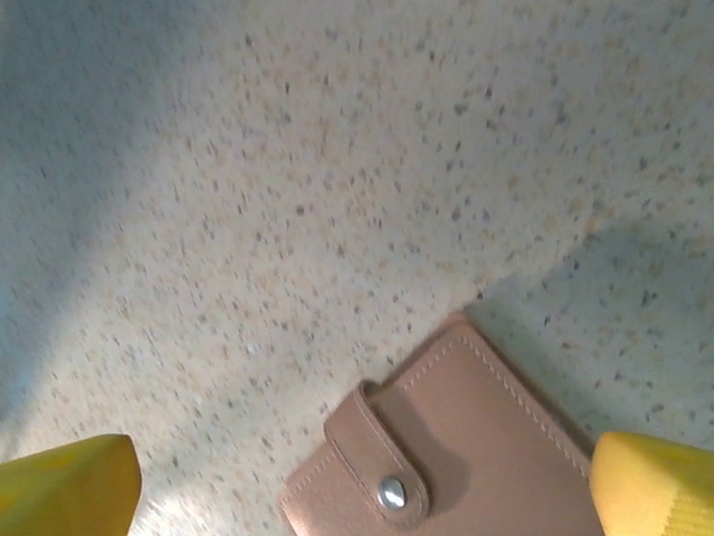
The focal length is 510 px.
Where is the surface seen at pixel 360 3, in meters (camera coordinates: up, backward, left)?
(0.095, -0.182, -0.001)

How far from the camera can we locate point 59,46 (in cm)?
27.0

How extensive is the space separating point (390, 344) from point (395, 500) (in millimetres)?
51

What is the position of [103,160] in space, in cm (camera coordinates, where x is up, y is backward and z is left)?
(5.5, -25.6, 12.9)

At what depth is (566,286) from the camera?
0.15m

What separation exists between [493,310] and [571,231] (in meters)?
0.03

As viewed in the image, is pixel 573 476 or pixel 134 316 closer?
pixel 573 476

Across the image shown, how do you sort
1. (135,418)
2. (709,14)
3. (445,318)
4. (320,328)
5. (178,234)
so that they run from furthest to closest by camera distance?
(135,418) > (178,234) > (320,328) > (445,318) > (709,14)

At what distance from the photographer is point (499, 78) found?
0.16 m

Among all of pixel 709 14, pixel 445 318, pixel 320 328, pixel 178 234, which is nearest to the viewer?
pixel 709 14

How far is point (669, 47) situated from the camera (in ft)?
0.45

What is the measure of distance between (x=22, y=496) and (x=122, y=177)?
0.21 metres

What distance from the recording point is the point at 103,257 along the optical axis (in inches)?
10.22

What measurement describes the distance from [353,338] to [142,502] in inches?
6.09

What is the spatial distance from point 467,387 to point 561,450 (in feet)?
0.10

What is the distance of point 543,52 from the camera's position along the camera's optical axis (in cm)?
15.3

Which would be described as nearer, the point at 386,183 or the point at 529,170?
the point at 529,170

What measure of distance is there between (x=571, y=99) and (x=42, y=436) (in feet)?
1.06

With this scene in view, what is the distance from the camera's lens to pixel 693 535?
66 millimetres

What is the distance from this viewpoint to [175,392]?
23.7 cm

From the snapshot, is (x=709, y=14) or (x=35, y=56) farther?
(x=35, y=56)

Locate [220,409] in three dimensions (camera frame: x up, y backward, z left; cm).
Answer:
(-6.3, -22.4, 6.0)

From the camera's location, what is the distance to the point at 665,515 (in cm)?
7.2
